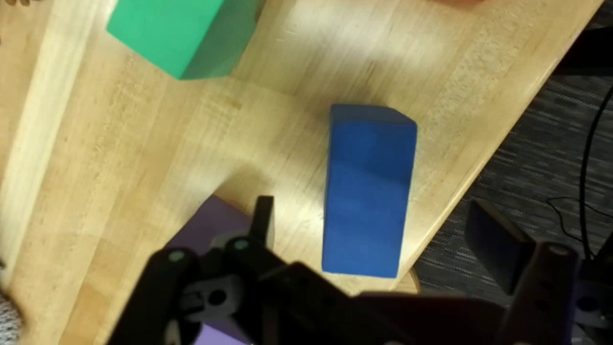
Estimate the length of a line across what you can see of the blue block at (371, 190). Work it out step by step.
True size ≈ 3.7 cm
Edges: (326, 188), (408, 193)
Size in pixels = √((408 - 326)² + (193 - 188)²) = 82 px
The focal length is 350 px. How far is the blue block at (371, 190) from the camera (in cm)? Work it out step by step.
Depth = focal length · true size / size in pixels = 350 · 3.7 / 82 = 15.8 cm
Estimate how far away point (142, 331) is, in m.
0.078
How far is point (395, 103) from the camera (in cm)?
22.2
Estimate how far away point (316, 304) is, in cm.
8.1
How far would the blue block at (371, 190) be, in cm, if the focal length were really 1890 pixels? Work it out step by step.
Depth = focal length · true size / size in pixels = 1890 · 3.7 / 82 = 85.3 cm
